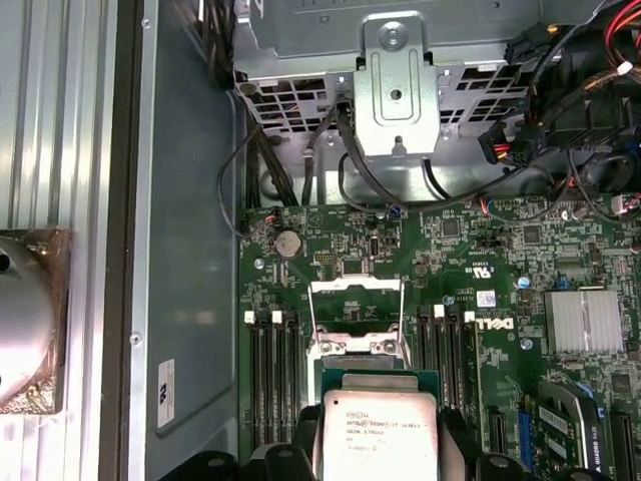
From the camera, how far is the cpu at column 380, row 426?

14 centimeters.

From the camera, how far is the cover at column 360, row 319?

30 centimeters.

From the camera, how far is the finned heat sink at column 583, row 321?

27 centimeters.

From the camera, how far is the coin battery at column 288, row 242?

30 centimeters.

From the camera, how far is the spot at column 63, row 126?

37 centimeters.

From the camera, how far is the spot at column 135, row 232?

16 centimeters.

